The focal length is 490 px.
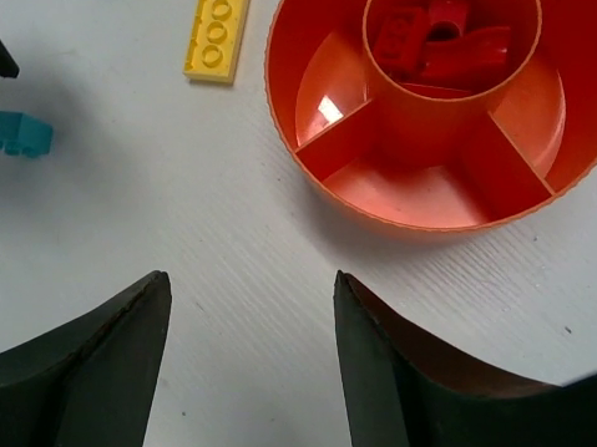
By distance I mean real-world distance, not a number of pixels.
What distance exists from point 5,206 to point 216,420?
0.682 feet

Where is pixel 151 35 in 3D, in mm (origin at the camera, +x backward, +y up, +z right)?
(-331, 130, -101)

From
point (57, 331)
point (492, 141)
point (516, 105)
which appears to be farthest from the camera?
point (516, 105)

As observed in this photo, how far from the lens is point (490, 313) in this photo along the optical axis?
27.6cm

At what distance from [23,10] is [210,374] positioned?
297mm

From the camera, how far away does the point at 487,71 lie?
0.633 ft

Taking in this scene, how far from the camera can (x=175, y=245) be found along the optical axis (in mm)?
308

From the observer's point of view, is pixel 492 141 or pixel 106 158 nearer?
pixel 492 141

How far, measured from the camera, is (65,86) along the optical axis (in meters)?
0.336

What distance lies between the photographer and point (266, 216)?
0.302 meters

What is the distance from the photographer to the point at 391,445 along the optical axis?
8.2 centimetres

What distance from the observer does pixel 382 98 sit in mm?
198

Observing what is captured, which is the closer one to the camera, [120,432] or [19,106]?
[120,432]

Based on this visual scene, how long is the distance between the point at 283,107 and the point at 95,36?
0.615 feet

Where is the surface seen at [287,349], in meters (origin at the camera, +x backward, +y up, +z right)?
(-0.289, -0.075, -0.007)

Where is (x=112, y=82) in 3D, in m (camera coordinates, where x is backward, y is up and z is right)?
(-0.331, 0.097, -0.129)

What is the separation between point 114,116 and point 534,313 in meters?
0.288

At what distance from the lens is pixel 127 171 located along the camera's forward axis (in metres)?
0.320

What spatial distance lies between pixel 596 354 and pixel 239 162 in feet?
0.750

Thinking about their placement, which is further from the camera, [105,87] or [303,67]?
[105,87]

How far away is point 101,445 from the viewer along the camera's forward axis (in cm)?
8.9

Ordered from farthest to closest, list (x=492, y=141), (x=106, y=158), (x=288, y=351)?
(x=106, y=158), (x=288, y=351), (x=492, y=141)

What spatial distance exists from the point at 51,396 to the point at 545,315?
26.7 cm
